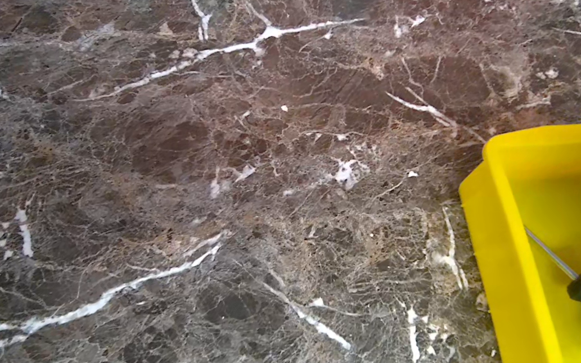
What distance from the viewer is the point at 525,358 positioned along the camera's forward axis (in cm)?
25.0

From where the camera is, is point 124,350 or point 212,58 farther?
point 212,58

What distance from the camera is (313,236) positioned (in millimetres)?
325

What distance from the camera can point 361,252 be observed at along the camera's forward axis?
320mm

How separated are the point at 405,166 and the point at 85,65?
0.310 meters

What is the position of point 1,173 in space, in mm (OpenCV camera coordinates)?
(-233, -5, 343)

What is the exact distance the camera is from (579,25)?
0.416m

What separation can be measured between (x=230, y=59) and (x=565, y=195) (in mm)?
348

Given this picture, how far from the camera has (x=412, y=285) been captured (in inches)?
12.18

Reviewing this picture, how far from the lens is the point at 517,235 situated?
0.249 meters

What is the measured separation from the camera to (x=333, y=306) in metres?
0.304

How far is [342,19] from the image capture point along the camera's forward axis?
40.9cm

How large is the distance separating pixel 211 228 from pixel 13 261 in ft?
0.481

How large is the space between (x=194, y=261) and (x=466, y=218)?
0.238m

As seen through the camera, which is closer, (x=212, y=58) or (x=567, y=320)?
(x=567, y=320)

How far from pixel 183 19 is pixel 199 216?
0.643 feet

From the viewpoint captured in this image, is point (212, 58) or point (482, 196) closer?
point (482, 196)

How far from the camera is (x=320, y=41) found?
398 millimetres

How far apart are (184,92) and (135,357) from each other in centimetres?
21.6

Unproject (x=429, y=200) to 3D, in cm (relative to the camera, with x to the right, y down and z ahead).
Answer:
(13.0, 1.7, 33.7)

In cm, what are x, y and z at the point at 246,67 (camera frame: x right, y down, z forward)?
(-4.1, -10.4, 38.5)
